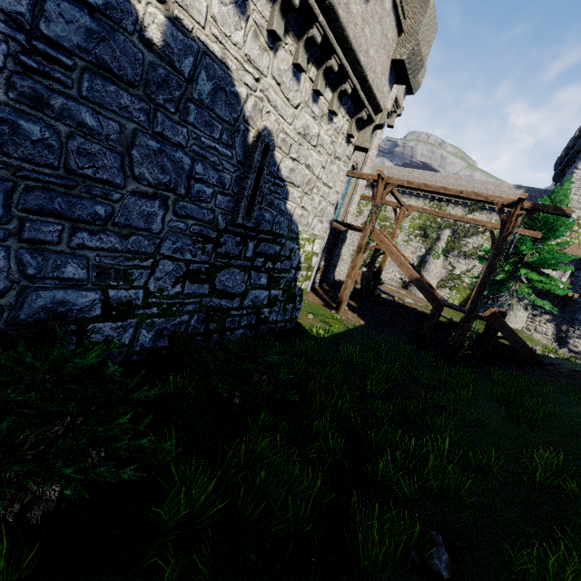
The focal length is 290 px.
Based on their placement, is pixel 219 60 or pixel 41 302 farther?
pixel 219 60

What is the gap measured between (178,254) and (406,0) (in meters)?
10.7

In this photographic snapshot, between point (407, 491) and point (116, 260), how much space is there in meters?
6.18

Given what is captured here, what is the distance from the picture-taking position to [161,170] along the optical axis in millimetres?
5141

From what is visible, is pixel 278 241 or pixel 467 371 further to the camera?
pixel 467 371

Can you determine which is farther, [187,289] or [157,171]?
[187,289]

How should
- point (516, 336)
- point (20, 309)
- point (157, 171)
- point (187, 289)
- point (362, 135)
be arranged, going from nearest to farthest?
point (20, 309), point (157, 171), point (187, 289), point (362, 135), point (516, 336)

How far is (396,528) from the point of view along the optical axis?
13.2 feet

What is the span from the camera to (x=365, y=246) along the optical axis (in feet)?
53.5

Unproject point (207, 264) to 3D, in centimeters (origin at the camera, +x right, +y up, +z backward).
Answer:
(-195, 61, -681)

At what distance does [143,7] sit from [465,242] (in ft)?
137

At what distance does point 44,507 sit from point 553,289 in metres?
24.7

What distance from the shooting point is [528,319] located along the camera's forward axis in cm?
3200

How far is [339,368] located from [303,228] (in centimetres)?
467

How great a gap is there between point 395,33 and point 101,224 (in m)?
10.3

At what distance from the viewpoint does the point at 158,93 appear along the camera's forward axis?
4.66 metres

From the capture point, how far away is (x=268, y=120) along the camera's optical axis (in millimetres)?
6672

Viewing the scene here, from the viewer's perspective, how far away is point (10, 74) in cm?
335

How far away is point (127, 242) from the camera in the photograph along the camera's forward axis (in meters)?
5.12

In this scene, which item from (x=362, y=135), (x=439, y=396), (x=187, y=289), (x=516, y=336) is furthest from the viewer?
(x=516, y=336)

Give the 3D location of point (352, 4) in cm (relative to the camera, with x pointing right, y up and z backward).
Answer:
(147, 677, -687)

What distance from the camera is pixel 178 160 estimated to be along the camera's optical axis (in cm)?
533

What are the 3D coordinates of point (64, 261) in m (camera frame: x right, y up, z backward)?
(-3.47, 0.44, -4.45)
